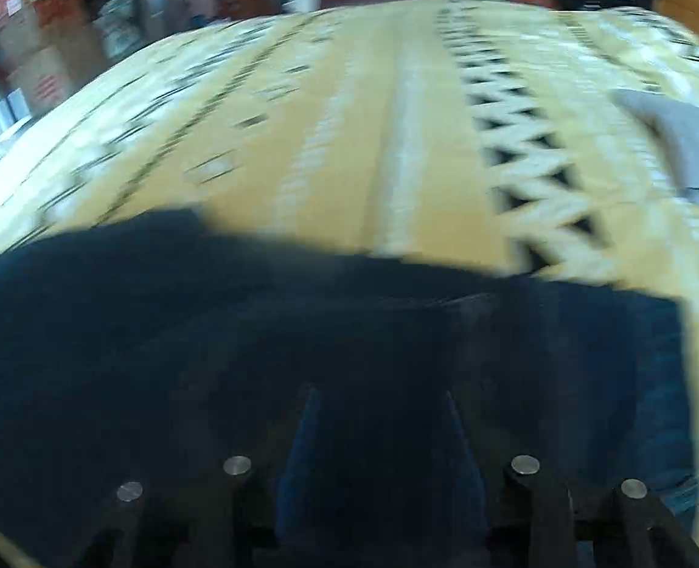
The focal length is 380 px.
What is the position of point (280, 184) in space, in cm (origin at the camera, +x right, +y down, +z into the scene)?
(-5.9, -8.4, 30.5)

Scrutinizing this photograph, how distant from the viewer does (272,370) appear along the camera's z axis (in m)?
0.157

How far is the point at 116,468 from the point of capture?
12.9cm

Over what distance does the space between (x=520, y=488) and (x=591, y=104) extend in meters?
0.559

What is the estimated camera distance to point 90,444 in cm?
13.5

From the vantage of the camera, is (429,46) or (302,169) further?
(429,46)

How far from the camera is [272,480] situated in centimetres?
7.1

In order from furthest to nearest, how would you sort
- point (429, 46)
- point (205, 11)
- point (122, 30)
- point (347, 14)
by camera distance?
point (205, 11)
point (122, 30)
point (347, 14)
point (429, 46)

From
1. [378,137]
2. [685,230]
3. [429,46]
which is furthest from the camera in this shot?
[429,46]

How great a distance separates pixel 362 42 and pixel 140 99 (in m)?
0.434

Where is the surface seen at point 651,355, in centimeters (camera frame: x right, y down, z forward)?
(16.7, 3.9, 15.5)

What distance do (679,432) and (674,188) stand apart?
0.299 metres

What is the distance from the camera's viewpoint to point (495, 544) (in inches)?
2.19

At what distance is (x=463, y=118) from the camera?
38.2cm

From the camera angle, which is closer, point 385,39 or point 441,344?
point 441,344

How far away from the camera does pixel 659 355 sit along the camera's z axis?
15.5cm

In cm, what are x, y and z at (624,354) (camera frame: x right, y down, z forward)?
(14.4, 3.6, 15.5)

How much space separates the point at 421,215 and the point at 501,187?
0.269 ft

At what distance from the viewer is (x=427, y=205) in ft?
0.903

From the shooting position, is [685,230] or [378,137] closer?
[685,230]

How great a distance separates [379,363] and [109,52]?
7.103ft

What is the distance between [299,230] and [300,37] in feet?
2.227

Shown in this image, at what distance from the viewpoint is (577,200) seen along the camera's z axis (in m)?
0.268
